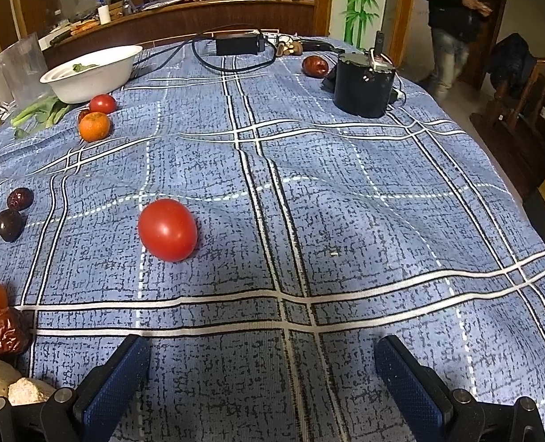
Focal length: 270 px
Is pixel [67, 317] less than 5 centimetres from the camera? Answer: no
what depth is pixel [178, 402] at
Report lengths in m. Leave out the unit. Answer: 0.087
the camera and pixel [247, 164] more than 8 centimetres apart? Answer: yes
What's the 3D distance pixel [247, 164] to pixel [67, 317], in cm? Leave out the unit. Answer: 14.0
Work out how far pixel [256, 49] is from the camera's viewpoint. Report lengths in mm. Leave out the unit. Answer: 384
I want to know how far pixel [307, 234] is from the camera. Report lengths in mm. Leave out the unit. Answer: 142
